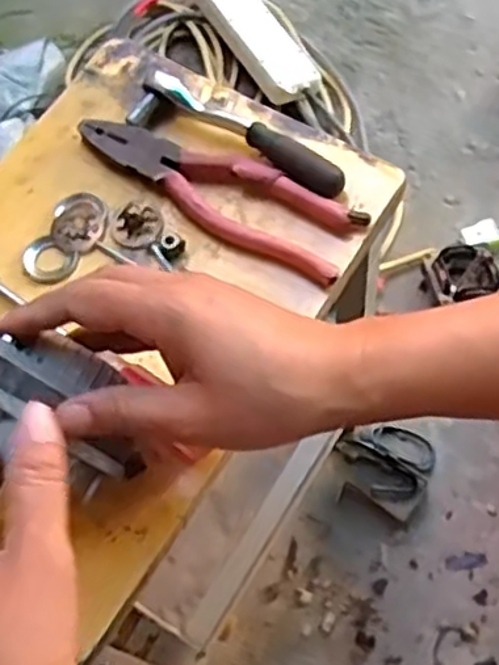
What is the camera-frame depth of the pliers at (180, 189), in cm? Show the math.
Opposite edges: (82, 139), (336, 266)
True size across the line of sight ≈ 17.5 cm
Size in the image = √((336 − 82)² + (266 − 139)²) = 284 px
Focal length ≈ 830 px
Distance = focal length × true size / size in the image = 830 × 17.5 / 284 = 51.1 cm
